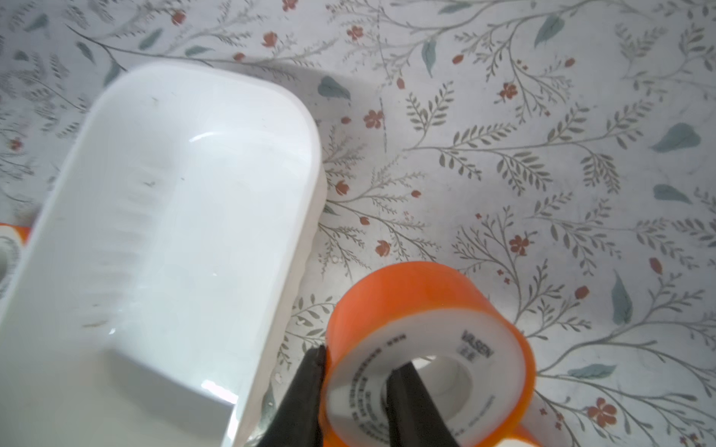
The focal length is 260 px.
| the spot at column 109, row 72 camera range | 0.256 m |
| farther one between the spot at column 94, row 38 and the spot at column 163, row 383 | the spot at column 94, row 38 |
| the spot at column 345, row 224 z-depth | 0.202 m |
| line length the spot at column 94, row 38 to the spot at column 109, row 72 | 0.049 m |
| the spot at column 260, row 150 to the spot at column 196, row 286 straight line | 0.117 m |
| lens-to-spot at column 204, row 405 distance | 0.191 m |
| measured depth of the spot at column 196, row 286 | 0.206 m |
